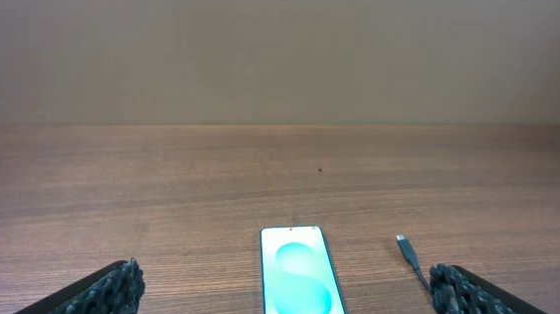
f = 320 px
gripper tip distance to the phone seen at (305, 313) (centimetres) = 19.4
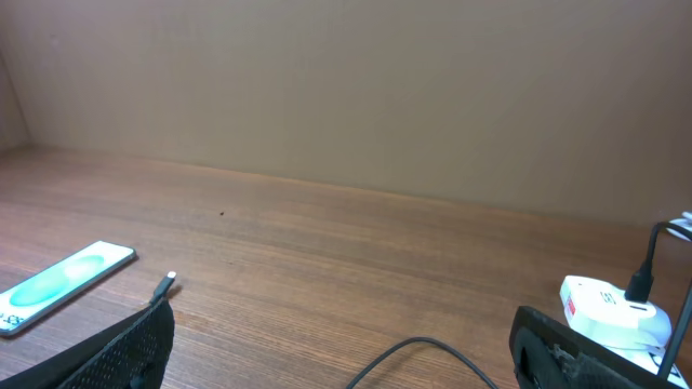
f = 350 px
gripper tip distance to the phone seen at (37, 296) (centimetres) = 42.0
